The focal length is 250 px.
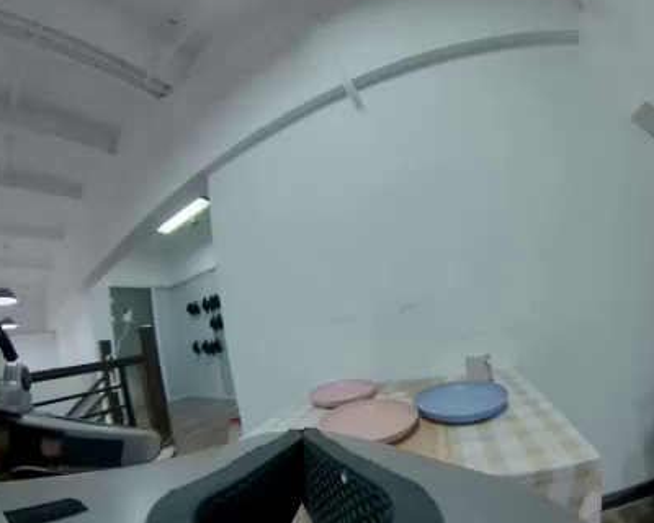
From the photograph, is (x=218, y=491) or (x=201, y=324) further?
(x=201, y=324)

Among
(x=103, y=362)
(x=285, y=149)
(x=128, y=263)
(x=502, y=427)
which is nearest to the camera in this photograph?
(x=502, y=427)

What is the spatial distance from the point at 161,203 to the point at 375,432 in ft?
6.86

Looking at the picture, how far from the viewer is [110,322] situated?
11.261 ft

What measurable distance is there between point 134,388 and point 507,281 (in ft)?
14.97

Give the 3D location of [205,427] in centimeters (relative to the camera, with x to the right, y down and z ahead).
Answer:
(-158.6, 213.6, 251.9)

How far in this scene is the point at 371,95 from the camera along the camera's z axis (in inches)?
45.05

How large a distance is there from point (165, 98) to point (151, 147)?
574 mm

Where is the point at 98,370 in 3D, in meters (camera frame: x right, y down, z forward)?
(-1.907, 0.832, 1.427)

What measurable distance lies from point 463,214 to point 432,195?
14.2 centimetres

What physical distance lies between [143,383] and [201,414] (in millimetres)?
1807

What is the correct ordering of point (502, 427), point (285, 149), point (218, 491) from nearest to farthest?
point (218, 491) → point (502, 427) → point (285, 149)

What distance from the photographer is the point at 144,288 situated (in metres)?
4.27

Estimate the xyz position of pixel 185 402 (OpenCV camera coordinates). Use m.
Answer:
(-2.661, 2.597, 3.686)

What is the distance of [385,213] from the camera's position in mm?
1031

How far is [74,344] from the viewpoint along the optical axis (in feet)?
9.16

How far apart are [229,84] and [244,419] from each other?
225.5cm

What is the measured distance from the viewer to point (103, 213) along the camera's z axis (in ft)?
7.98

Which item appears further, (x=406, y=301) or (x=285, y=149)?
(x=285, y=149)

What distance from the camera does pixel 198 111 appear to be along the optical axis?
169.7 cm

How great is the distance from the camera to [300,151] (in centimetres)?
126.4

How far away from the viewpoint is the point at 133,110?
2.30m

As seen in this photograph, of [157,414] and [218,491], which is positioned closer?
[218,491]
